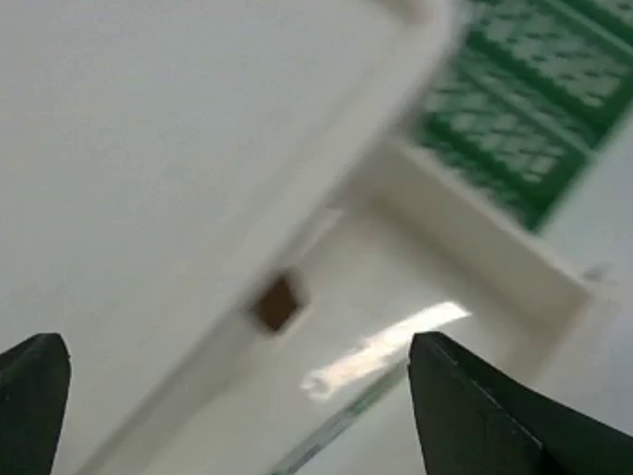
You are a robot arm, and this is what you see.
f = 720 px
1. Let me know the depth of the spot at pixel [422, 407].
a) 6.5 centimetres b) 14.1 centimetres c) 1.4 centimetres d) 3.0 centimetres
b
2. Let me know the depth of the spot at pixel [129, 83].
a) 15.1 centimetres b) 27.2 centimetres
b
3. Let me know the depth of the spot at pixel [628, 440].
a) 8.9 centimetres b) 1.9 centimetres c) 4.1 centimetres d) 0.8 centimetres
a
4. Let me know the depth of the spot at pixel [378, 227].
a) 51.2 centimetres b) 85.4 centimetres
a
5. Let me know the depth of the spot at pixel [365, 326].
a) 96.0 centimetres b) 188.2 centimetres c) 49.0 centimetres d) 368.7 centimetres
c
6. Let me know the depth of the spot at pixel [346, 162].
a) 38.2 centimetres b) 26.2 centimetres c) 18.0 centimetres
b
